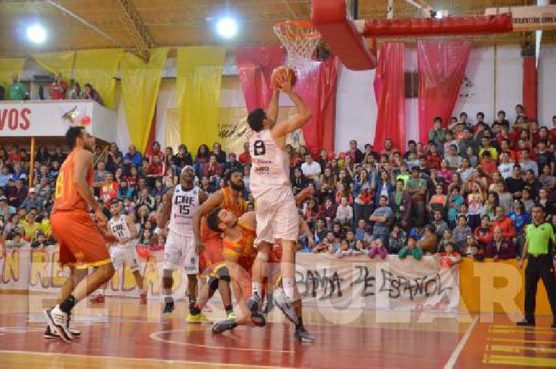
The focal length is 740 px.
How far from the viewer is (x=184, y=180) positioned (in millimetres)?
10617

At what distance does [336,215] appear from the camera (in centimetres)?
1780

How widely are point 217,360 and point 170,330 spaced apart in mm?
2808

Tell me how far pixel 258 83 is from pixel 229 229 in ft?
52.2

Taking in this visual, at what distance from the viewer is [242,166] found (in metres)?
20.8

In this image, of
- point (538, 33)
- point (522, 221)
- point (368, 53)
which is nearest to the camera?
point (368, 53)

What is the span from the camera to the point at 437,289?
1520 centimetres

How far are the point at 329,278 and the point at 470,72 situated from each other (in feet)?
34.1

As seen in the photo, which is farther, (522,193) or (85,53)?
(85,53)

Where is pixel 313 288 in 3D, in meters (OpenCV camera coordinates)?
(0.77, 2.24, 15.88)

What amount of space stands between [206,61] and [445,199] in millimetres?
11104

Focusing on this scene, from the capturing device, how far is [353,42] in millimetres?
10914

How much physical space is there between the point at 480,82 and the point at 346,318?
13161 mm

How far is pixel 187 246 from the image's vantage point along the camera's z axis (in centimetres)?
1135

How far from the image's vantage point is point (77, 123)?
24828 millimetres

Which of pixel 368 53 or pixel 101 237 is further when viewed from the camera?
pixel 368 53

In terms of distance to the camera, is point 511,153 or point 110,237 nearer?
point 110,237

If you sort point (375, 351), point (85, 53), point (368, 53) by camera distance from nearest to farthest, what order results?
1. point (375, 351)
2. point (368, 53)
3. point (85, 53)

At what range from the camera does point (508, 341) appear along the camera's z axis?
8367 mm

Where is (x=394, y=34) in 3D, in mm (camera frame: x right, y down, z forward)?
(1862, -2396, 11797)

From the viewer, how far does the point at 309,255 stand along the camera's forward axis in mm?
15891

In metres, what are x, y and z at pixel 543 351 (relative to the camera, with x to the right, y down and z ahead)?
(2.64, 1.66, 7.33)

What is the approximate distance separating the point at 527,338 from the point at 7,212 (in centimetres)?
1654
